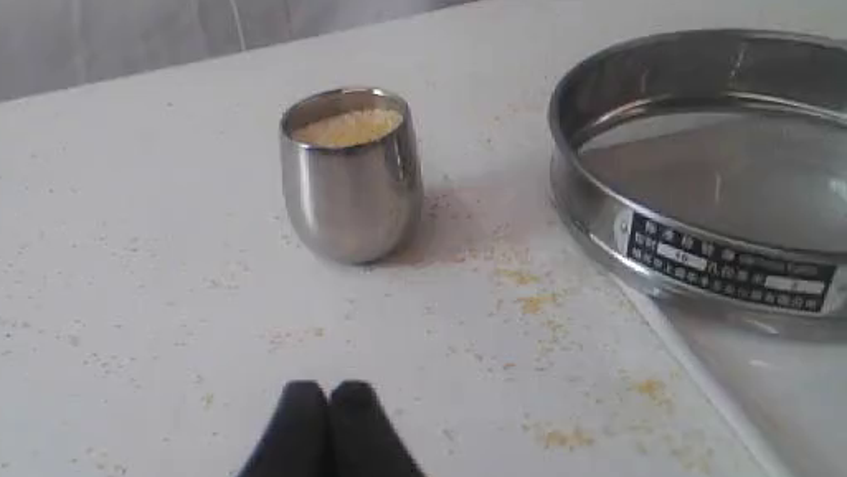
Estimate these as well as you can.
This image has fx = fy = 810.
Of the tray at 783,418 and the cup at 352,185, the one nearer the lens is the tray.
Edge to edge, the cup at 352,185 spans 2.7 in.
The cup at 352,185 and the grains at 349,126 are 1.8 in apart.
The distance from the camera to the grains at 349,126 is 16.4 in.
